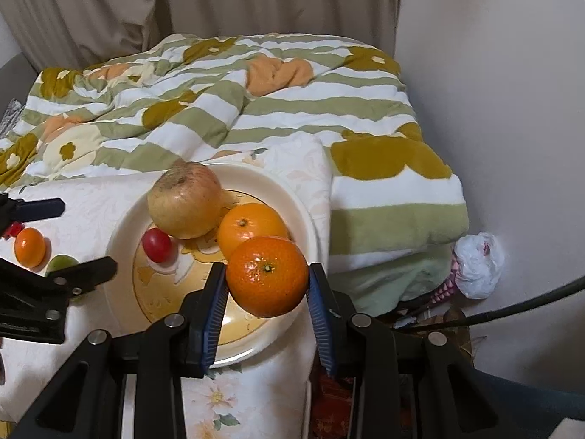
Prompt: Of the statements the small orange fruit at pixel (268, 267) is nearer or the yellowish-brown fruit at pixel (185, 200) is nearer, regarding closeness to the lens, which one holds?
Response: The small orange fruit is nearer

Prompt: Swinging the camera left or right: which one points it more at the plate at pixel (145, 290)?
Response: Left

Prompt: Does the green fruit at pixel (60, 261) fall inside the right half of the frame?
Response: No

